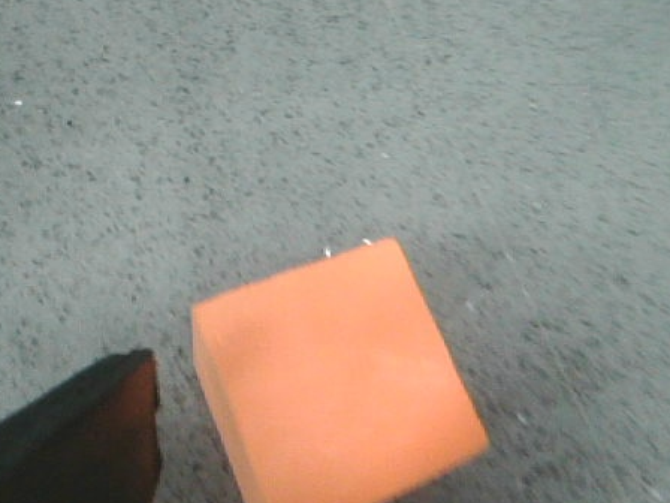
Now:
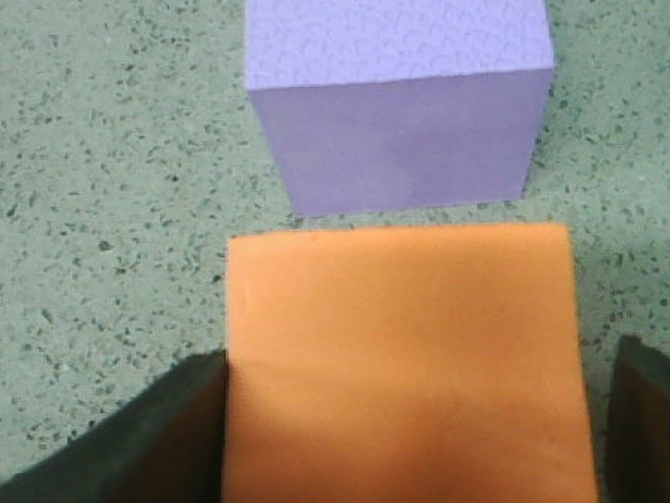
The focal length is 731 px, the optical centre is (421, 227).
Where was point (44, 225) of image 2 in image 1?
out of view
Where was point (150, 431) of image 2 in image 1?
on the gripper
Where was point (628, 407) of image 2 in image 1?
on the gripper
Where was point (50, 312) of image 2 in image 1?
out of view
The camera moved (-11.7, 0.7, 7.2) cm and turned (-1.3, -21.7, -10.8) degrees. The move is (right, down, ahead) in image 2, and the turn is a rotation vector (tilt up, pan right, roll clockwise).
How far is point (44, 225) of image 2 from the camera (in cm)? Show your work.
Same point in image 1: out of view, so can't triangulate
Depth ≈ 19.5 cm
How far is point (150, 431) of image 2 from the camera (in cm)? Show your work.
Same point in image 1: it moves with the camera, so can't triangulate
Depth ≈ 8.6 cm
